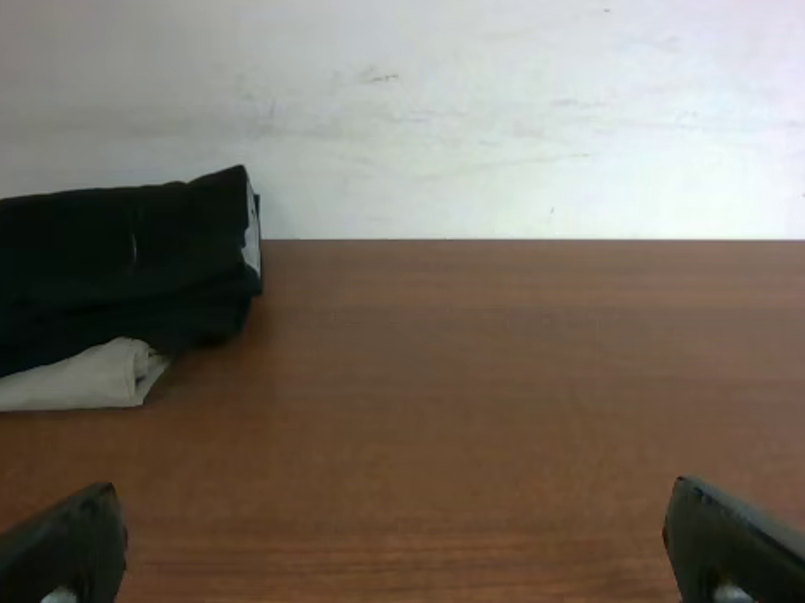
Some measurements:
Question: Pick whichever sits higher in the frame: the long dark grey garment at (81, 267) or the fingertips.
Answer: In the frame, the long dark grey garment at (81, 267) appears higher than the fingertips.

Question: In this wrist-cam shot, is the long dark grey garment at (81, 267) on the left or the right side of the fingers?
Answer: To grasp the long dark grey garment at (81, 267), the jaws have to slide left.

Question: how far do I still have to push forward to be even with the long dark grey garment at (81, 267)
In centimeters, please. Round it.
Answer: Along the gripper's pointing direction, the long dark grey garment at (81, 267) lies ahead of the fingertips by 34 centimeters.

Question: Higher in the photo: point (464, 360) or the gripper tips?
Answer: Point (464, 360) is higher in the photo.

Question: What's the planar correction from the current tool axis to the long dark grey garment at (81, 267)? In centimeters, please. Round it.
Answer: Aligning the claw with the long dark grey garment at (81, 267) in the end effector's frame takes 26 centimeters left and 9 centimeters down.

